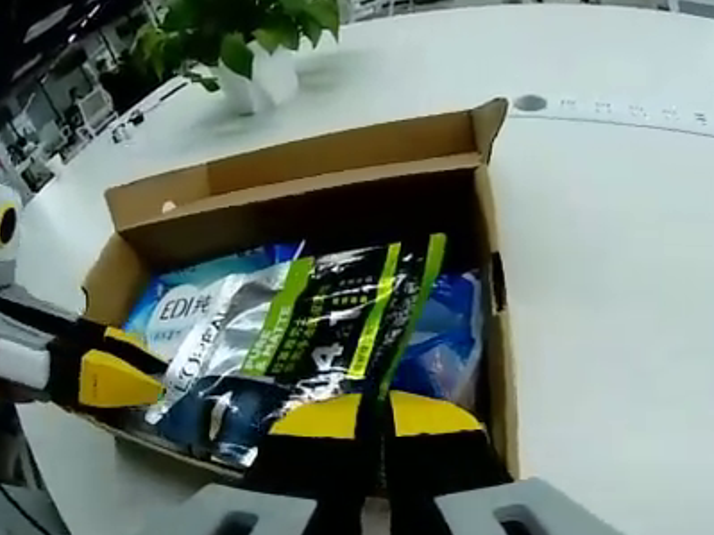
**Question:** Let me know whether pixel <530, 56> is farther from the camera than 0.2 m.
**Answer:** yes

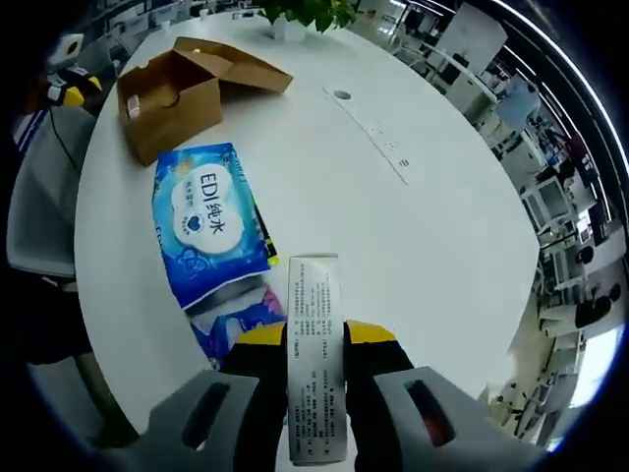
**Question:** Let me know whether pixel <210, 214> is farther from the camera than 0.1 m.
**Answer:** yes

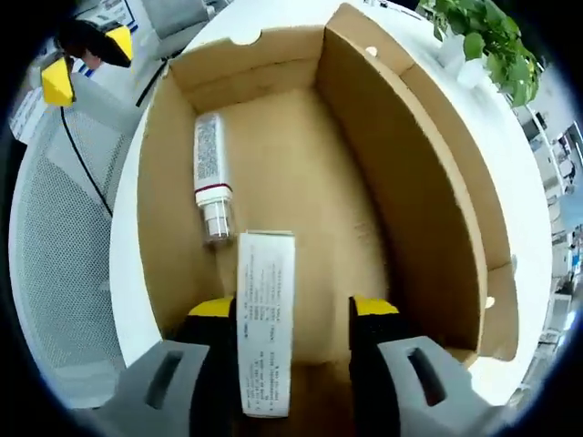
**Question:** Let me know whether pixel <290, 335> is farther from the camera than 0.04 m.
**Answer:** yes

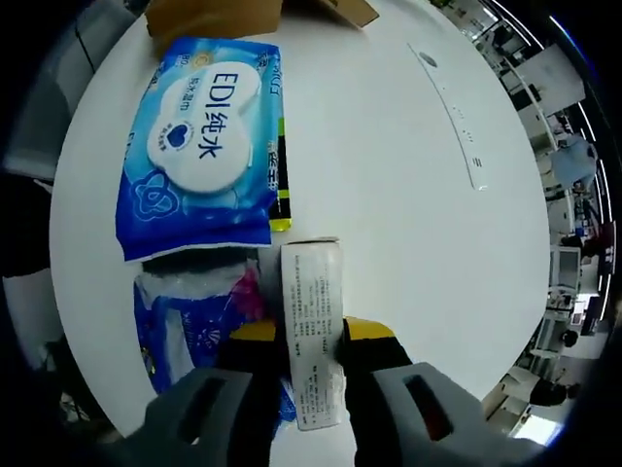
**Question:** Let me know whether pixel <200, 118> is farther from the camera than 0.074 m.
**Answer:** yes

